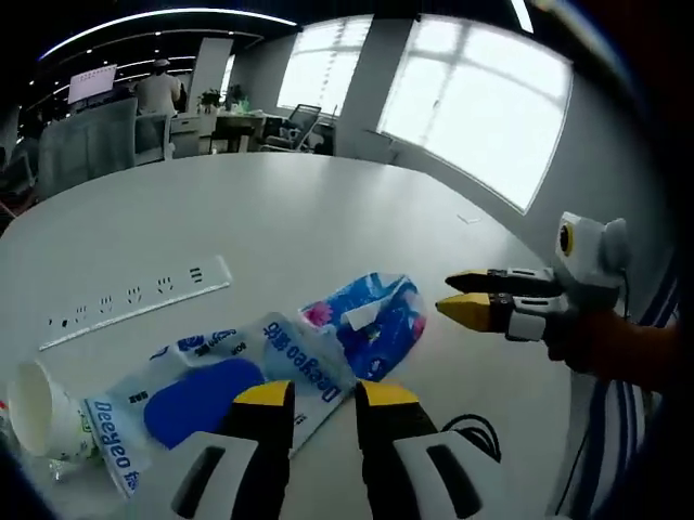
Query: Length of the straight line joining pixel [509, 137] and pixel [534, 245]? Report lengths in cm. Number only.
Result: 83.0
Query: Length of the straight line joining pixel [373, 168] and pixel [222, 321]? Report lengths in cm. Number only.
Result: 71.8
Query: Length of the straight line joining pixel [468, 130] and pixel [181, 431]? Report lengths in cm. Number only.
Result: 212.8
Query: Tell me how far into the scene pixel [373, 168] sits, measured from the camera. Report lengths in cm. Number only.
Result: 74.1
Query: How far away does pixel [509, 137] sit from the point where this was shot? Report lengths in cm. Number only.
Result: 111.5
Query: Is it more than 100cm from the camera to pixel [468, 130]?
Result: yes
